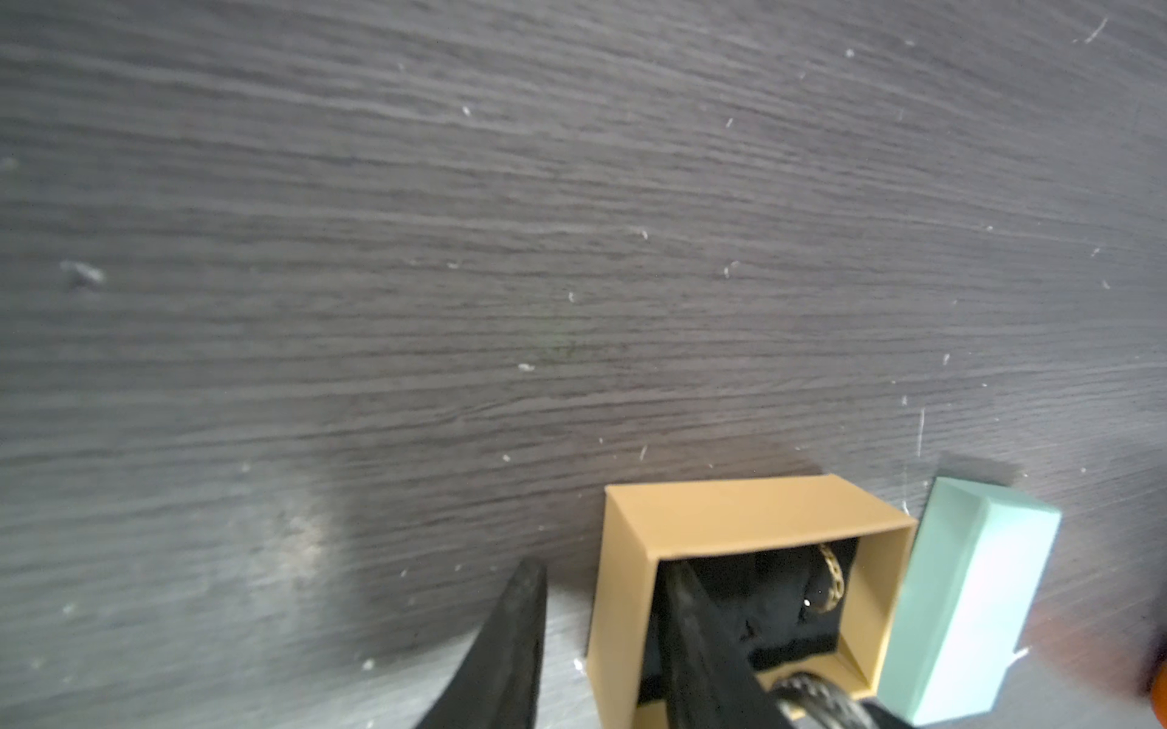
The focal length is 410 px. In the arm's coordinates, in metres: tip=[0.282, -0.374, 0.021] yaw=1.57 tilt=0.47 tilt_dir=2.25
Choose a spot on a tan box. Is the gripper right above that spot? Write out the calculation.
Tan box: at (755, 514)
Where the gripper would land: (595, 581)
Gap right in the image: about 0.033 m
Gap up in the image: about 0.017 m
Image right, in the arm's axes = (cos(yaw), sin(yaw)) = (cos(1.57), sin(1.57)) = (0.001, 1.000)
Image up, in the arm's axes = (-sin(yaw), cos(yaw)) = (-1.000, 0.001)
Move = gap right * image right + gap up * image up = 0.033 * (0.001, 1.000) + 0.017 * (-1.000, 0.001) = (-0.017, 0.033) m
New position = tip + move = (0.282, -0.374) + (-0.017, 0.033) = (0.265, -0.341) m
Length of the move = sqrt((-0.017)^2 + 0.033^2) = 0.037 m
Lined up (within 0.02 m)? 0.037 >= 0.02, so no
